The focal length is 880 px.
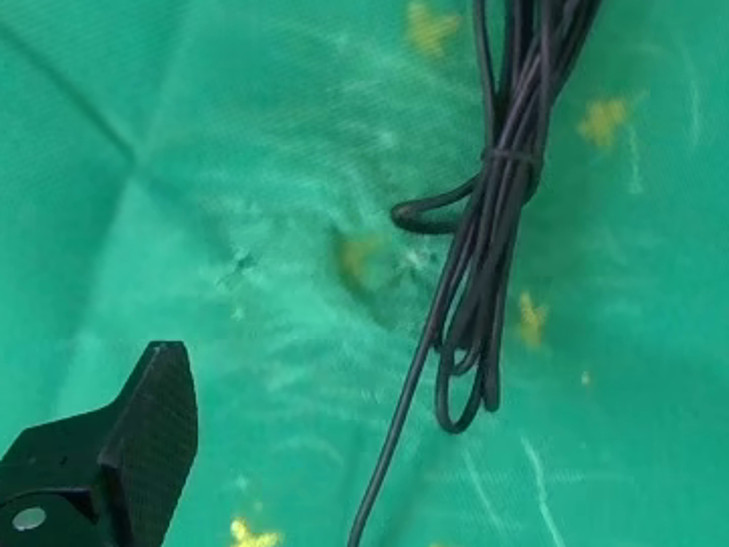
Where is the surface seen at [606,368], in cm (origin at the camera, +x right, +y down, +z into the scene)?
(7.5, 2.9, 26.6)

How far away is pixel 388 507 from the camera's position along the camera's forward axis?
259 mm

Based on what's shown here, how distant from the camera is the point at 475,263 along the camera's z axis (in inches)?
9.20

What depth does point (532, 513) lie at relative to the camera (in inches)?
10.70

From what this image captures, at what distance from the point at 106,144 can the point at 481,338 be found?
10.7 centimetres

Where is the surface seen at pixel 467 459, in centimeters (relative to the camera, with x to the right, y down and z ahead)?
(3.1, 5.6, 26.2)

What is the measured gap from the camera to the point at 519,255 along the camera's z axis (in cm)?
25.1

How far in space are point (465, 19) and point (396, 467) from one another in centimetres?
12.7

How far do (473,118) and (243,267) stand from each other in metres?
0.073

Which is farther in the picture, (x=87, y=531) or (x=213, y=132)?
(x=213, y=132)

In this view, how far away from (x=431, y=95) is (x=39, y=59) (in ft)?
0.315

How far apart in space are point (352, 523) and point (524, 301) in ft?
0.271

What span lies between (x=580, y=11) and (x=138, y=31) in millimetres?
112

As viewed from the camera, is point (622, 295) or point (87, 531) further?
point (622, 295)

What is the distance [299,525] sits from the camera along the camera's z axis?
25.3 centimetres

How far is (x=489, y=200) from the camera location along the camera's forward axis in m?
0.231

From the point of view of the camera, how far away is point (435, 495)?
0.859 feet

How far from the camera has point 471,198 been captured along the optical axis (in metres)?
0.234

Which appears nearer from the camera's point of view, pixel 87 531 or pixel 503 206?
pixel 87 531

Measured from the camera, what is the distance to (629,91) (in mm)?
248

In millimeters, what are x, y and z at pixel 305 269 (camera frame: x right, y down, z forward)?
(-15, -1, 237)
